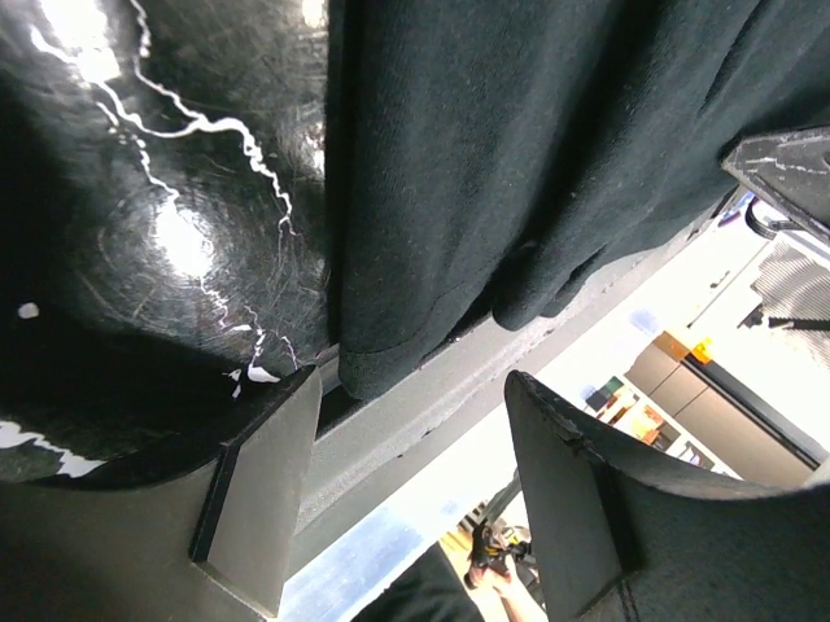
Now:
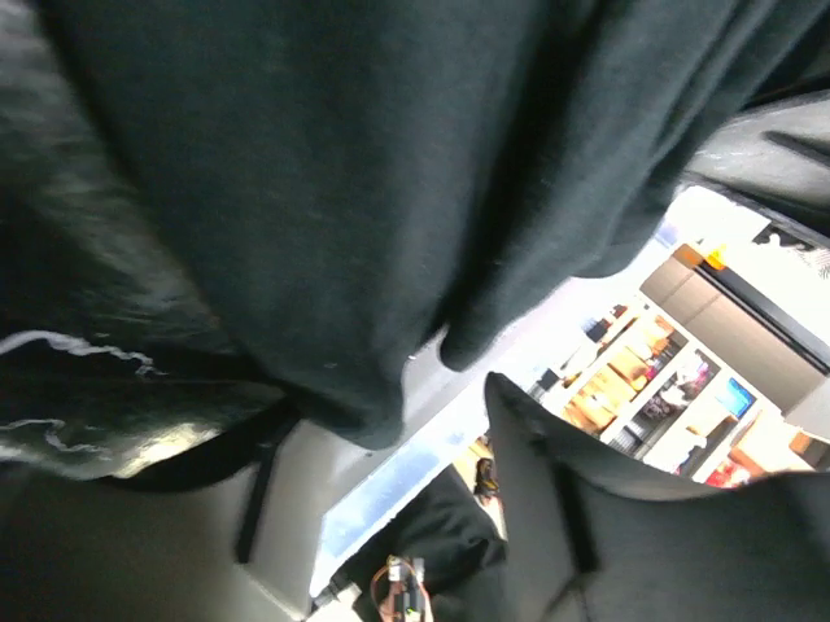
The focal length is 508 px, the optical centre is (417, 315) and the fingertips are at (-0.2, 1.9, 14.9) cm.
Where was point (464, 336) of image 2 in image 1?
[529, 284]
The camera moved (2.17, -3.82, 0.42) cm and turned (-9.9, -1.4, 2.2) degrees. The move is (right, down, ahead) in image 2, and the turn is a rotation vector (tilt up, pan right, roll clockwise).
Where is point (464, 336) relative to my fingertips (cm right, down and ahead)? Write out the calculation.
In image 1: (529, 284)
Lens distortion: small
With the camera's turn undone = (529, 284) rotated by (9.9, 1.4, -2.2) degrees = (542, 189)
Disparity in y = 189 − 336 = -147 px
Pixels from centre = 189 − 315 = -126 px
Depth = (focal length × move down − pixels from centre × move ahead) / disparity = (508 × (-3.82) − (-126) × 0.42) / (-147) = (-1940.56 − (-52.92)) / (-147) = -1887.64 / (-147) = 12.8 cm
Right of the camera = (x − centre x) × depth / focal length = (464 − 417) × 12.8 / 508 = 1.2 cm
Down from the camera = (y − centre y) × depth / focal length = (336 − 315) × 12.8 / 508 = 0.5 cm
From the fingertips = (right, down, depth) − fingertips = (1.2, 0.5, 12.8) − (-0.2, 1.9, 14.9) = (1.4, -1.4, -2.1) cm
Between the fingers? no
